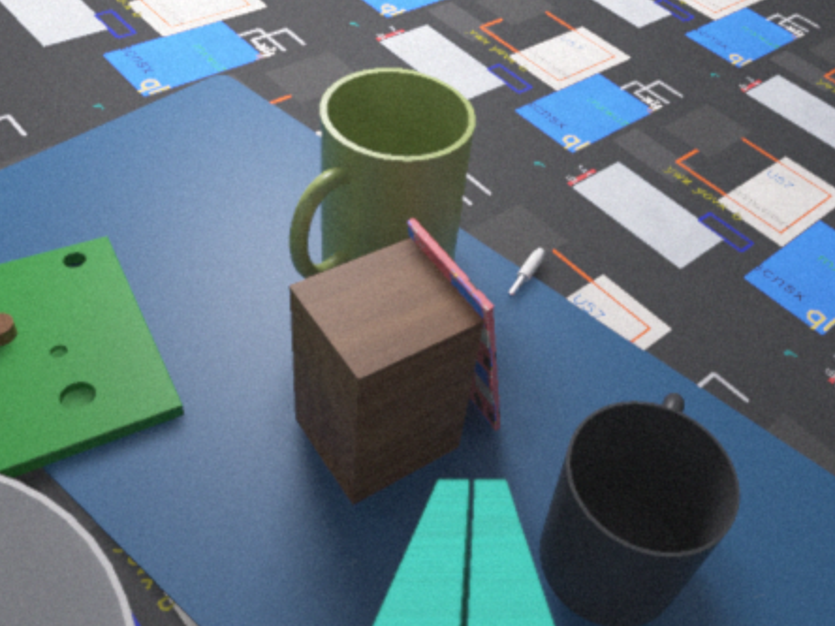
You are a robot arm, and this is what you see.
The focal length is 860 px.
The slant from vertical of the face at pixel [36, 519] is 7 degrees.
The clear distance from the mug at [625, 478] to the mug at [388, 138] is 15 centimeters.
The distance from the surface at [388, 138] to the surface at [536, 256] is 12 centimeters.
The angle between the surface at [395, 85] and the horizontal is 90 degrees.
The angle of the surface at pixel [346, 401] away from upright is 0 degrees.
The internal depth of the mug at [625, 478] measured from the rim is 7 centimeters.
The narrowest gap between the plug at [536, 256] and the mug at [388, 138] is 4 centimeters.
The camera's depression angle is 48 degrees.
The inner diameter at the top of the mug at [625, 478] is 7 centimeters.
